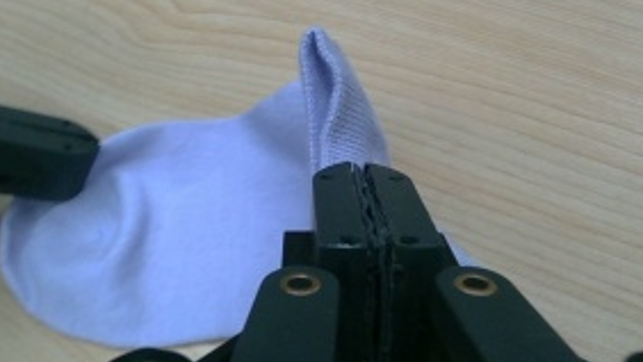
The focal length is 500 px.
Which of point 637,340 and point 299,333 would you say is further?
point 637,340

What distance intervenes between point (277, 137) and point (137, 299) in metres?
0.071

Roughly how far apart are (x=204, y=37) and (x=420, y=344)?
189 millimetres

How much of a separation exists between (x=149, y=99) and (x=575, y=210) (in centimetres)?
16.8

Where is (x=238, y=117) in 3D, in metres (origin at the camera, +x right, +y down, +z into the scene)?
(-0.033, -0.025, 0.194)

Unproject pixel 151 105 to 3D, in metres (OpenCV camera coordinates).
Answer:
(-0.071, -0.031, 0.205)

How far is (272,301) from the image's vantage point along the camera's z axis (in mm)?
67

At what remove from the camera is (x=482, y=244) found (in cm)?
15.9

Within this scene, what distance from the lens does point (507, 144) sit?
18.0 cm

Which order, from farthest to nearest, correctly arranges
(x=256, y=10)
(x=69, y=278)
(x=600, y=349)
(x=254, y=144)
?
(x=256, y=10) > (x=254, y=144) > (x=69, y=278) > (x=600, y=349)

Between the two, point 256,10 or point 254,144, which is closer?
point 254,144

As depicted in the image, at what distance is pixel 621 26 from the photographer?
0.693ft

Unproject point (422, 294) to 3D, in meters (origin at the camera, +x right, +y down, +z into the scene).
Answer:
(0.016, 0.018, 0.078)

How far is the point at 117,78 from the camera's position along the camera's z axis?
217 mm

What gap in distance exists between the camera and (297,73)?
0.687 ft

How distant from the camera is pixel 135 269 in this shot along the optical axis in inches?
6.28

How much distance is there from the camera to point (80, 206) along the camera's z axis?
17.4 centimetres

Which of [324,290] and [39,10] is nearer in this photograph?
[324,290]

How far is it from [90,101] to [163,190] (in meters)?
0.066

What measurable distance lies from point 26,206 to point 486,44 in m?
0.192

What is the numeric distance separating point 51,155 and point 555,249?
16.5 centimetres

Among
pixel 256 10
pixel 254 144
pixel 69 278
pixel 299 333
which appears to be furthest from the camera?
pixel 256 10

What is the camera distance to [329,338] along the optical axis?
6.1 cm
